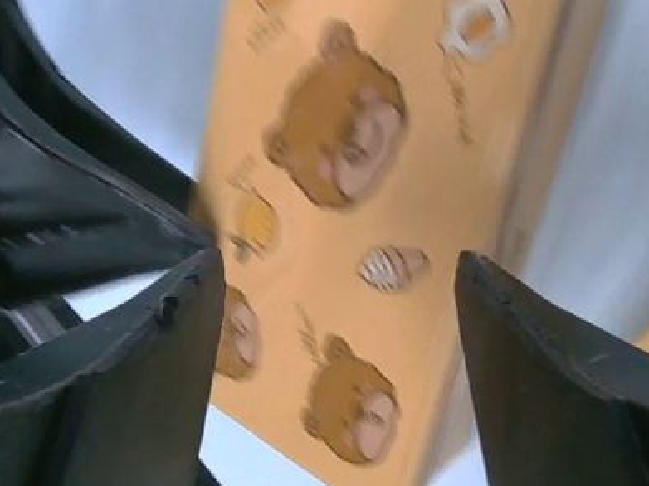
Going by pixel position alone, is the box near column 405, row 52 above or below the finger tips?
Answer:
above
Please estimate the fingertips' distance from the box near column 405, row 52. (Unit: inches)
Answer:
approx 3.0 in
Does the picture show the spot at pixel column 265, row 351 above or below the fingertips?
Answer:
below
